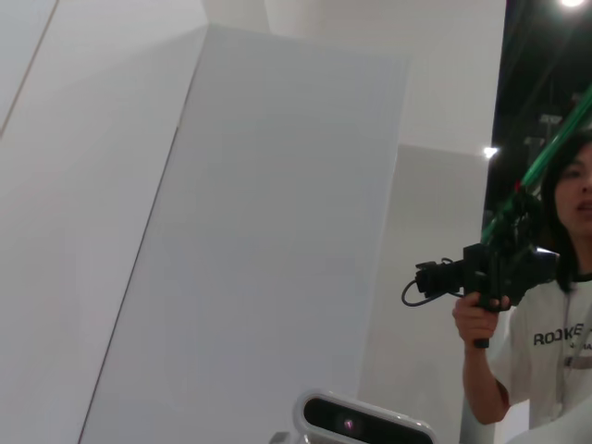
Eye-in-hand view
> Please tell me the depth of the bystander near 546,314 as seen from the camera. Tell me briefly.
About 113.8 cm from the camera.
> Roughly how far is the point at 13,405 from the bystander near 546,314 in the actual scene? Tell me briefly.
About 96.1 cm apart.
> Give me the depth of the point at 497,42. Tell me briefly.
The camera is 230.8 cm from the point at 497,42.
